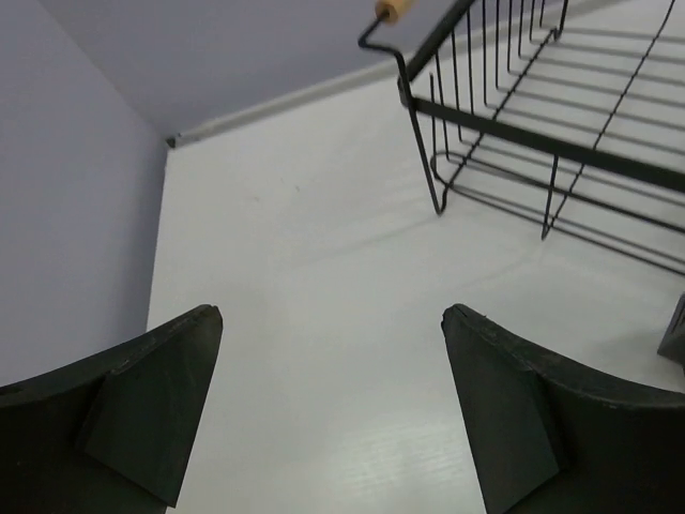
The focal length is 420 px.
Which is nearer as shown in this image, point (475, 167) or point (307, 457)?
point (307, 457)

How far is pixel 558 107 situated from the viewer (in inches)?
16.43

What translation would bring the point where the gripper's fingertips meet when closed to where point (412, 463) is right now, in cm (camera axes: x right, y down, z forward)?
(5.5, 13.2, 15.9)

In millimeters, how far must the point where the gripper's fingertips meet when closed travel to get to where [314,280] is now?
259

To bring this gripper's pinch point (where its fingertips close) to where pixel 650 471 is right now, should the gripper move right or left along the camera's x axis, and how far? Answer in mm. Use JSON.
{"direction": "right", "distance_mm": 45}

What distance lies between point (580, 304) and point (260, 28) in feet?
1.469

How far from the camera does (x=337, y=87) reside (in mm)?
538

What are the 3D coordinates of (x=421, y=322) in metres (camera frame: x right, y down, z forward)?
(0.065, 0.051, 0.358)

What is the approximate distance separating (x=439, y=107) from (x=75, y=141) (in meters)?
0.387

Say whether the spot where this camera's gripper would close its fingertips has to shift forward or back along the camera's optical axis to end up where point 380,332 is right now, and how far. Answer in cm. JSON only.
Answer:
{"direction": "forward", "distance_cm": 21.5}

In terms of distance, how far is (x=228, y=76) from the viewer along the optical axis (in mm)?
533

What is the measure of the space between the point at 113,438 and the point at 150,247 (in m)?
0.480

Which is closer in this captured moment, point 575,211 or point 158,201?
point 575,211

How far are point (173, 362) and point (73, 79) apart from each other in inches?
19.25

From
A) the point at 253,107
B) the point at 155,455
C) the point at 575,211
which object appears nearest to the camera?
the point at 155,455

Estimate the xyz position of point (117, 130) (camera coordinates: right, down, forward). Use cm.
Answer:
(-28.1, -16.4, 51.1)

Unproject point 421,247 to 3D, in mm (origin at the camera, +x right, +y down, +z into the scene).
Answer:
(71, -14, 393)

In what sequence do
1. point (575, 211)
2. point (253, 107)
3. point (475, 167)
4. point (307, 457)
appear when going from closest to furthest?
point (307, 457), point (575, 211), point (475, 167), point (253, 107)

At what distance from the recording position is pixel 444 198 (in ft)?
1.328

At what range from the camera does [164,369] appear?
0.342ft

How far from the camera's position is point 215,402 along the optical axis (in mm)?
374

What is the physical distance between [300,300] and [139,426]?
0.309 m

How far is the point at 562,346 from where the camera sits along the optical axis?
12.54 inches

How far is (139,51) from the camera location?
490 mm

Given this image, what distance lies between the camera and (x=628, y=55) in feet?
1.385

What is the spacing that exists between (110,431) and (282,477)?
0.927ft

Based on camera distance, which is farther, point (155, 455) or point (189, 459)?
point (189, 459)
